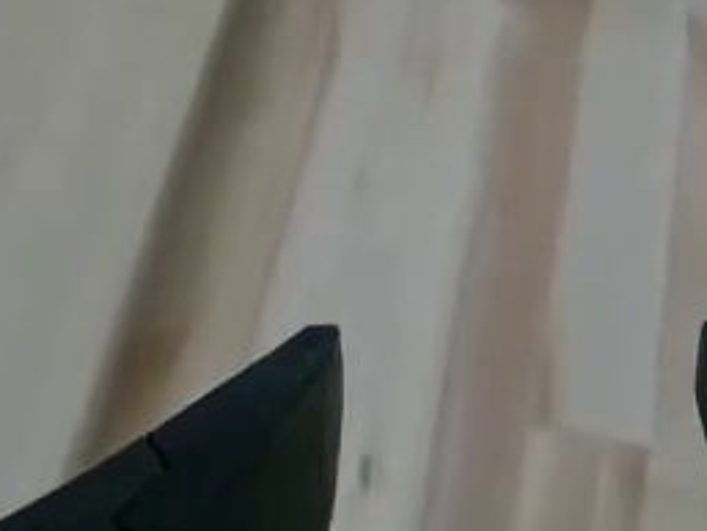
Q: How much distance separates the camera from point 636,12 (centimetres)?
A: It's 40.0 centimetres away.
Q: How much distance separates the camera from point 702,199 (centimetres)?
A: It's 36.4 centimetres away.
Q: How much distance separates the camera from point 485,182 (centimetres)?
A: It's 37.6 centimetres away.
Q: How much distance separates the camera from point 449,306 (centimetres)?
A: It's 35.7 centimetres away.
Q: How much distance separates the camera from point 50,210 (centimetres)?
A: It's 33.7 centimetres away.
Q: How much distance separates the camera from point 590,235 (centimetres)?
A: It's 36.3 centimetres away.
